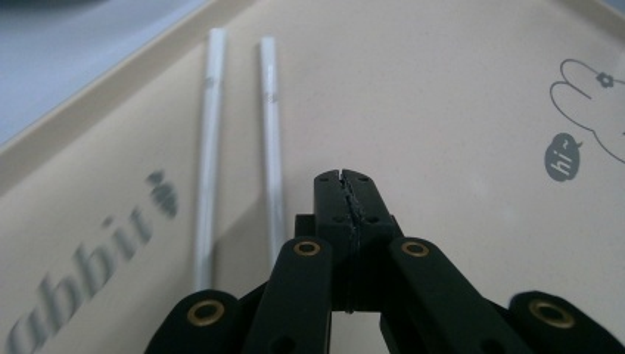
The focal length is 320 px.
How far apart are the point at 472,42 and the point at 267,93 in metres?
0.127

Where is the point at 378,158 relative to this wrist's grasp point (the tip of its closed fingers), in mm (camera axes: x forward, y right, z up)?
(36, 21, 16)

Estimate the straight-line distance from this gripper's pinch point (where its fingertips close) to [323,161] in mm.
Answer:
35

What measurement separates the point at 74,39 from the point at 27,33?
0.76 inches

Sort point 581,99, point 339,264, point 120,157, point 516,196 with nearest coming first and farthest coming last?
point 339,264, point 120,157, point 516,196, point 581,99

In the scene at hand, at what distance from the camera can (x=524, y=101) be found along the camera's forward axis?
0.176m

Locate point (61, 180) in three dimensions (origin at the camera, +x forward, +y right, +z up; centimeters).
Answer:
(12.4, -9.8, -0.1)

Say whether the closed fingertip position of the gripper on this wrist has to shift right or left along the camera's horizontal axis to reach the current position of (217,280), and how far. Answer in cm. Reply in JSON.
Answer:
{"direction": "left", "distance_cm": 4.6}

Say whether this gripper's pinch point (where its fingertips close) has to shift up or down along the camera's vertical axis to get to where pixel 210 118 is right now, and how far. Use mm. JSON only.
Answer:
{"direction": "up", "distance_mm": 34}

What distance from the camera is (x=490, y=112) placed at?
17.0 cm

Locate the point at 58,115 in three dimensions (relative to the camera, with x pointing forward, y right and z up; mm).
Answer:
(122, -98, 24)

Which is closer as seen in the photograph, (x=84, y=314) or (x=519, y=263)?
(x=84, y=314)

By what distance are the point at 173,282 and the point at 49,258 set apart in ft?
0.146

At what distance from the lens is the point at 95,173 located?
127 millimetres

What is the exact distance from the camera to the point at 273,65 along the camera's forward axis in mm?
158

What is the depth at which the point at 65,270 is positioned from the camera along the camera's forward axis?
4.50 inches

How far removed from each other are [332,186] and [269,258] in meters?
0.048

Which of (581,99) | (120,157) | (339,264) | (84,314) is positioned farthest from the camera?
(581,99)

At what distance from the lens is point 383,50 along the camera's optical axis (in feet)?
0.568

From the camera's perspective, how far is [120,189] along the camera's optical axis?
127mm

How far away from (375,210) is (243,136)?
8.0 centimetres

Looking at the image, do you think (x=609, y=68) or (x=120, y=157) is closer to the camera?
(x=120, y=157)

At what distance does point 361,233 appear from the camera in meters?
0.078

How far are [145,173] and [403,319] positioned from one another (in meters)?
0.112

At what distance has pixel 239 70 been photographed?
0.506 ft

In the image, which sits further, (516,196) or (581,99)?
(581,99)

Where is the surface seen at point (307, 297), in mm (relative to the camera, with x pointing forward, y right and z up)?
(57, -1, -21)
